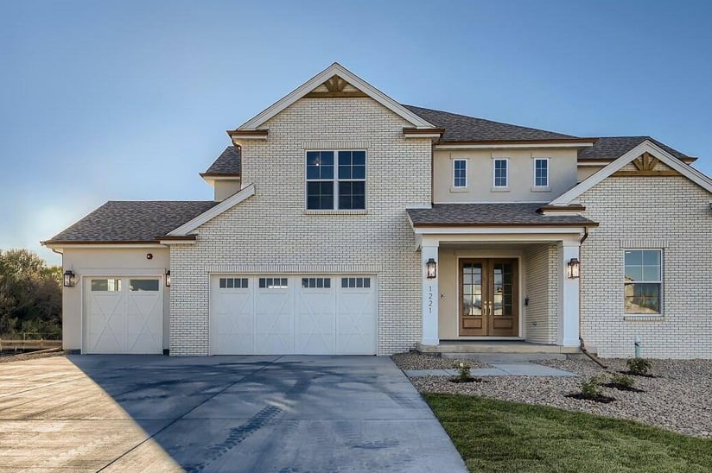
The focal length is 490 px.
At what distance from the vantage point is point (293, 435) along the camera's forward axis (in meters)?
5.89

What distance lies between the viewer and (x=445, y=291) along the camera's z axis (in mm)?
15784

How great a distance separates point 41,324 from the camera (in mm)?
28031

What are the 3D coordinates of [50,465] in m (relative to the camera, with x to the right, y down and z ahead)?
(-3.09, 2.32, 4.86)

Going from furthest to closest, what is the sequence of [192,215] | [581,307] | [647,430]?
[192,215] → [581,307] → [647,430]

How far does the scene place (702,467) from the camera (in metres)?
4.73

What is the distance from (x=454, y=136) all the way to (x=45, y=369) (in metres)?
13.3

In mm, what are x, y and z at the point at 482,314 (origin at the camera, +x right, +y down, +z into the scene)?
(4084, 2544, 15951)

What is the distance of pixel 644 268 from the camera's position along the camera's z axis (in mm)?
14298

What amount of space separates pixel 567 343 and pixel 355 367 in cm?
604

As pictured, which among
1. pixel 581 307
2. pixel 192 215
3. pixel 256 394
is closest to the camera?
pixel 256 394

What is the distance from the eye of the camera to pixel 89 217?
16.6 meters

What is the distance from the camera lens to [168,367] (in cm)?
1203

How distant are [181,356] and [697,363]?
14262 millimetres

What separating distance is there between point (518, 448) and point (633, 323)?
1072 centimetres

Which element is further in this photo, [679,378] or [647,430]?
[679,378]

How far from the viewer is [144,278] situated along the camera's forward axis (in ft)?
50.0

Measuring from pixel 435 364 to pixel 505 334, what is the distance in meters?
4.94

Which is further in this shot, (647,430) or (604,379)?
(604,379)

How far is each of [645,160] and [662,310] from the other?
14.0ft

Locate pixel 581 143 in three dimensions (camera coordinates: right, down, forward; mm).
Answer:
(7054, -2893, 15777)

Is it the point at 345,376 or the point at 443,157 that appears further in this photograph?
the point at 443,157

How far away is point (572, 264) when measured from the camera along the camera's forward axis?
1357cm
